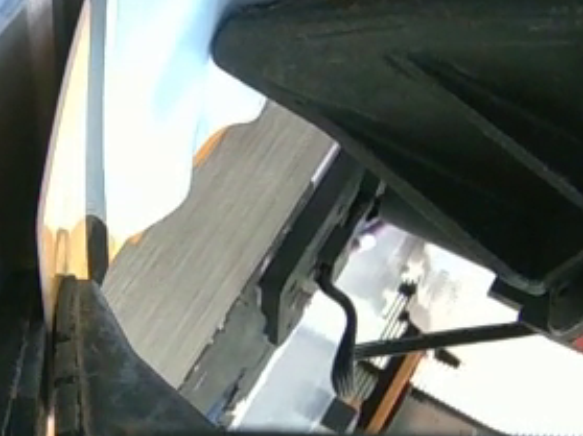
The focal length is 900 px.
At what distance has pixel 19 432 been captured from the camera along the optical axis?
3.07 inches

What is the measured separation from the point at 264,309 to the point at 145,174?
0.21 metres

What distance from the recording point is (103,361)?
9.8 centimetres

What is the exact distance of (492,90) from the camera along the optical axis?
178 millimetres

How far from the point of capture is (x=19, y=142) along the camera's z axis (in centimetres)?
12.9

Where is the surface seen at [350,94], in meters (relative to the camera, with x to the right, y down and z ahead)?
(0.011, -0.025, 0.187)

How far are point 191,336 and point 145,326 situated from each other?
0.05m

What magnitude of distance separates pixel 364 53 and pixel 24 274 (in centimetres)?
8.0

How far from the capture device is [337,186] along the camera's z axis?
382mm

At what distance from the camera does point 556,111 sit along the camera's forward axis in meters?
0.18

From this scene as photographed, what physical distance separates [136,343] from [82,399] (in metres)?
0.17

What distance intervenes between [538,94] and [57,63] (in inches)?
3.54

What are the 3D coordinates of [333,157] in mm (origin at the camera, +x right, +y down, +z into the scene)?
(15, -25, 383)

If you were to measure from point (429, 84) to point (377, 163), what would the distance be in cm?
2.2

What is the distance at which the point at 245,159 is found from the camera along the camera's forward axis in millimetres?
267

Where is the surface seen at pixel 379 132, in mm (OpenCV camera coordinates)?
(17, -18, 193)

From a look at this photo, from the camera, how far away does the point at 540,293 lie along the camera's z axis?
7.62 inches

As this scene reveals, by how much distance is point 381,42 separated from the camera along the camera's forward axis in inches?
6.84
